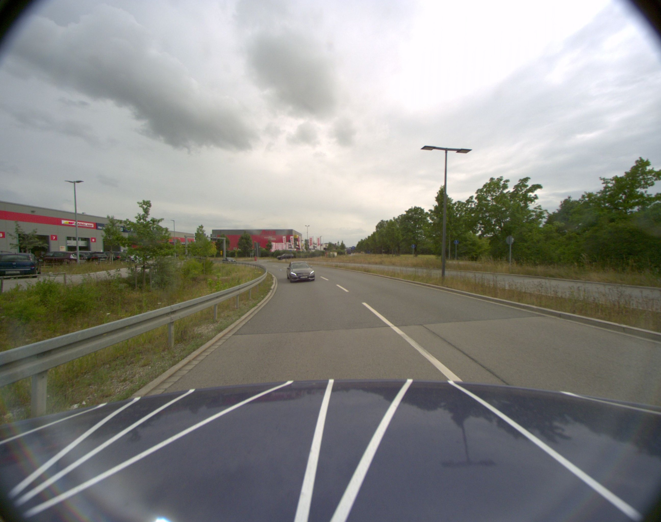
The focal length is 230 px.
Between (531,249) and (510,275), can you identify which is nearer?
(510,275)

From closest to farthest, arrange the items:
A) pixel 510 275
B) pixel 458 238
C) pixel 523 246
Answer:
pixel 510 275 → pixel 523 246 → pixel 458 238

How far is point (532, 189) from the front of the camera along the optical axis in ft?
74.5

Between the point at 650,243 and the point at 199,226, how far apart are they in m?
32.5

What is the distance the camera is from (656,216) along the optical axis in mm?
14060

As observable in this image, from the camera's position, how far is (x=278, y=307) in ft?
29.4

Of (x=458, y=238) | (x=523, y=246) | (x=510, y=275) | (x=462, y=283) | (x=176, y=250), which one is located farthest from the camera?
(x=458, y=238)

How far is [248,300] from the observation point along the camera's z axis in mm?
10301

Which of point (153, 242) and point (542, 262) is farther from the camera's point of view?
point (542, 262)

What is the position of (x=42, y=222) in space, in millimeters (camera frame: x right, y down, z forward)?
(-36847, -5284, 29532)

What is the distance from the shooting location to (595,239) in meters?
14.0

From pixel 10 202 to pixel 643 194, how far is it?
5910cm

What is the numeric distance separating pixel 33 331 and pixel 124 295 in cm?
420

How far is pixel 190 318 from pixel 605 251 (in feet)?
68.3

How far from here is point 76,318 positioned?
10.5 meters

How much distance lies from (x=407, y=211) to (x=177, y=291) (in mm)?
46882

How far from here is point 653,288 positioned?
8688 mm

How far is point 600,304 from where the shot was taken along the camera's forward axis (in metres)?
5.96

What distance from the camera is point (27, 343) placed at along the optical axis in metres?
8.50

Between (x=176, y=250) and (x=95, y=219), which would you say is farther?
(x=95, y=219)

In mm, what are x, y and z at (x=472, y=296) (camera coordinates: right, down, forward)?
(5098, 1177, 8378)

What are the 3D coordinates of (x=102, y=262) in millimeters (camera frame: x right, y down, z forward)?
(-20365, -59, 20581)

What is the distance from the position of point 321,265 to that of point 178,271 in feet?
59.3
